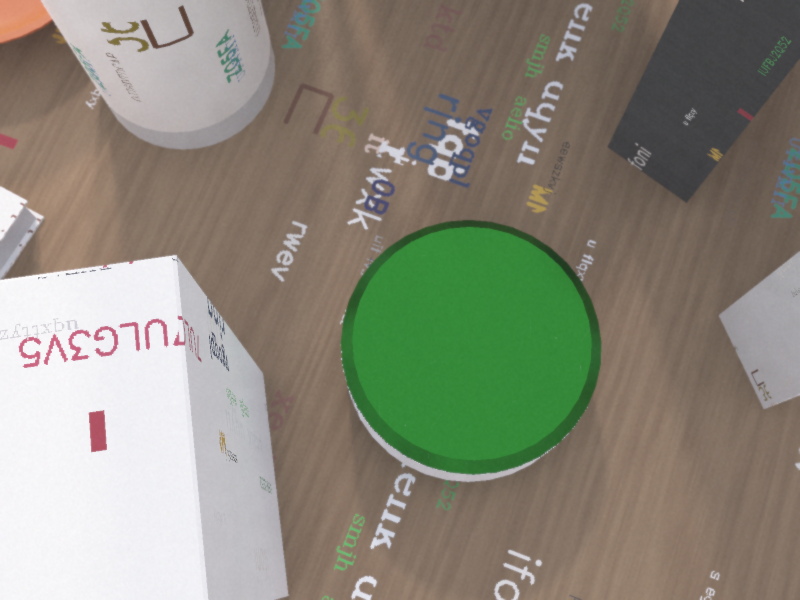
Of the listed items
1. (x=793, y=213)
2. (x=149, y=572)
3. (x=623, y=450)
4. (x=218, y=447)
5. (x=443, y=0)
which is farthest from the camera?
(x=443, y=0)

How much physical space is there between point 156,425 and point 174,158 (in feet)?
0.610

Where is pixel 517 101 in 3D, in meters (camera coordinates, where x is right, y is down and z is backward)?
(0.045, -0.076, -0.370)

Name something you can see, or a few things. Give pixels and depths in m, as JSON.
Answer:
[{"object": "can", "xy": [470, 350], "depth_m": 0.308}]

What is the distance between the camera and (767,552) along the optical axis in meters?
0.325

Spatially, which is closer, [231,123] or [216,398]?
[216,398]

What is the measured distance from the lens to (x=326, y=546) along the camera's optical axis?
1.069ft

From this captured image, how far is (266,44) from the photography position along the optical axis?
351 mm

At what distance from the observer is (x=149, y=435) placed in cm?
19.9

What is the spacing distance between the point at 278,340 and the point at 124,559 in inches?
6.19

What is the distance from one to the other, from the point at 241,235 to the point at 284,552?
0.115 m

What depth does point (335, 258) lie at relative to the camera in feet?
1.158

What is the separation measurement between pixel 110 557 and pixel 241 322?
0.160 m

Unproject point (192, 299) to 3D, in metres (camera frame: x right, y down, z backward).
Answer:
(-0.048, 0.000, -0.222)

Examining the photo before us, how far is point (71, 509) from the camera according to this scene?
195 mm

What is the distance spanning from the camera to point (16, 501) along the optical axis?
0.196m

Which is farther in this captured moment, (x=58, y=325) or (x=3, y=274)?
(x=3, y=274)

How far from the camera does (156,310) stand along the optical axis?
206 millimetres
